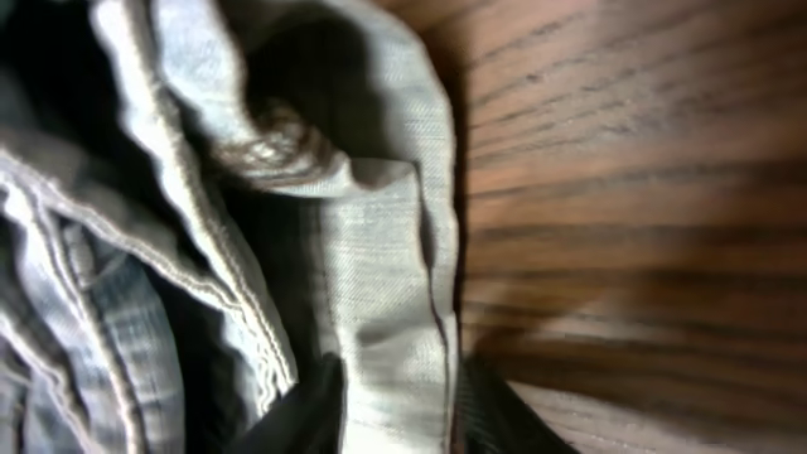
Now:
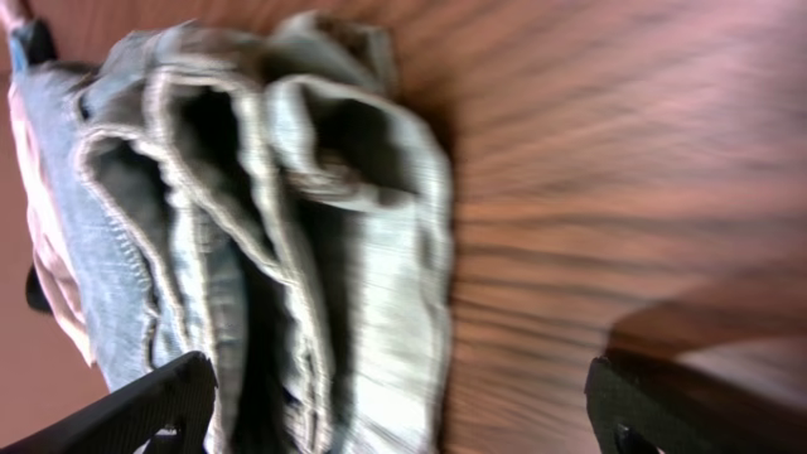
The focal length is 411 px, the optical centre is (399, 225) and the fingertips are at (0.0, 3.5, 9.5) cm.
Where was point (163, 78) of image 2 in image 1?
out of view
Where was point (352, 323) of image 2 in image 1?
[323, 352]
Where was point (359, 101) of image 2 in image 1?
[317, 7]
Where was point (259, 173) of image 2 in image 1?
[158, 146]
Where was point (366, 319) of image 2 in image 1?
[341, 344]
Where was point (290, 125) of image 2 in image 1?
[196, 50]
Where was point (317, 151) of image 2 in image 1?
[247, 97]
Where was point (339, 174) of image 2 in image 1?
[289, 138]
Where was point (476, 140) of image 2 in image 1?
[488, 71]
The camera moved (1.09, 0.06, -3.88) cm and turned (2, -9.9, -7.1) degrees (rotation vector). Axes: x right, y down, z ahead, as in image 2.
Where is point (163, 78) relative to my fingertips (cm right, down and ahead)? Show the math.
In image 1: out of view, so can't triangulate
Estimated depth ≈ 10.1 cm
Right of the camera = (x - centre x) × depth / focal length = (163 - 399) × 10.1 / 411 = -5.8 cm
Down from the camera = (y - centre y) × depth / focal length = (78 - 225) × 10.1 / 411 = -3.6 cm
Offset = (right, down, depth) - fingertips = (-5.8, -3.6, 10.1) - (0.0, 3.5, 9.5) = (-5.8, -7.1, 0.6) cm
Is that point where the fingertips would close? no
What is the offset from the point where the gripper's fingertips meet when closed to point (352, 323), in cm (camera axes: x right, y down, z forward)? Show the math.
In image 1: (323, 352)
Lens distortion: small
Corrected for the turn = (323, 352) rotated by (-2, 9.9, 7.1) degrees = (378, 359)
Parallax in y = 359 - 323 = 36 px
Pixels from centre = 359 - 225 = 134 px
Depth = (focal length × move down - pixels from centre × move ahead) / parallax = (411 × 0.06 - 134 × (-3.88)) / 36 = (24.66 - (-519.92)) / 36 = 544.58 / 36 = 15.1 cm
Right of the camera = (x - centre x) × depth / focal length = (352 - 399) × 15.1 / 411 = -1.7 cm
Down from the camera = (y - centre y) × depth / focal length = (323 - 225) × 15.1 / 411 = 3.6 cm
Offset = (right, down, depth) - fingertips = (-1.7, 3.6, 15.1) - (0.0, 3.5, 9.5) = (-1.7, 0.1, 5.6) cm
Is that point where the fingertips would close? no
